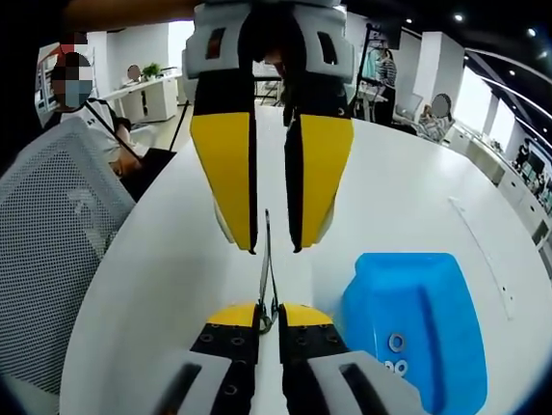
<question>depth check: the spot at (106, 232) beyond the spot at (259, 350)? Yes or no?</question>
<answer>Yes</answer>
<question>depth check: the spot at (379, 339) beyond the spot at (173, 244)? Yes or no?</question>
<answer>No</answer>
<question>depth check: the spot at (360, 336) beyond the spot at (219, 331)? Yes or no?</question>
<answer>Yes</answer>
